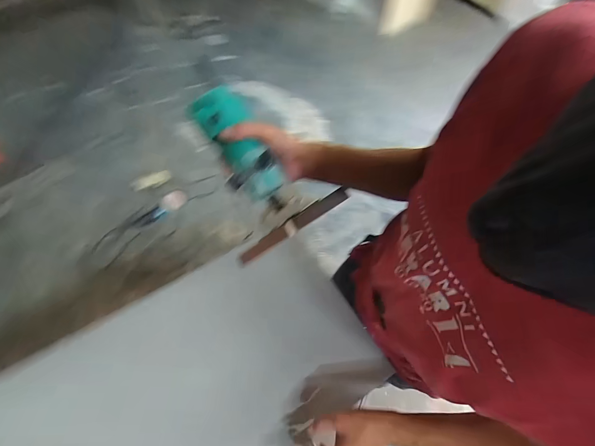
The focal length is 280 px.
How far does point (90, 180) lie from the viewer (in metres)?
1.91

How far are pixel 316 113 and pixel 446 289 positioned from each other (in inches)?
78.90

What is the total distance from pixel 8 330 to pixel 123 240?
811 millimetres

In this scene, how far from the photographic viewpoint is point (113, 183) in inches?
77.62

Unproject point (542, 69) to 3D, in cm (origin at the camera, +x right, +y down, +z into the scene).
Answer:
(18.2, -11.4, 21.2)

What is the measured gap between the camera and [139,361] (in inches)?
25.92

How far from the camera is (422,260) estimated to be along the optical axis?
28.2cm

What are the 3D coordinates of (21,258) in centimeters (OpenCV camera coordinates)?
(-171.3, 22.1, 176.6)

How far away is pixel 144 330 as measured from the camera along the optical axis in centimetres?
67.9

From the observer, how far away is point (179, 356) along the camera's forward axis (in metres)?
0.69

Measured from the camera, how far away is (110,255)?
5.229ft

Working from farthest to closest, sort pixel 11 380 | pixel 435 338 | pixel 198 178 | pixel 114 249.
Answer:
pixel 198 178, pixel 114 249, pixel 11 380, pixel 435 338

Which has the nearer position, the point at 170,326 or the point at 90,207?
the point at 170,326

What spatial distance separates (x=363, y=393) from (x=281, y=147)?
0.47 meters

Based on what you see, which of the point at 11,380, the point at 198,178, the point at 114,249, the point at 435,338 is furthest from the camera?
the point at 198,178

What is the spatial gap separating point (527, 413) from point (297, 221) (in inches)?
12.38

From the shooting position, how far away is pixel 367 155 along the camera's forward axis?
0.46 meters

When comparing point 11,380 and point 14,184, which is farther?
point 14,184

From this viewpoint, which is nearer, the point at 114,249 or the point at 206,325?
the point at 206,325

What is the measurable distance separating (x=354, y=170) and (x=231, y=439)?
63.0 centimetres

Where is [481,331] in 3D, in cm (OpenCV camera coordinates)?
(15.5, 9.2, 23.9)

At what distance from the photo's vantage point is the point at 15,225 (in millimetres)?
1743

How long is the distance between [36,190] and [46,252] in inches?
15.52
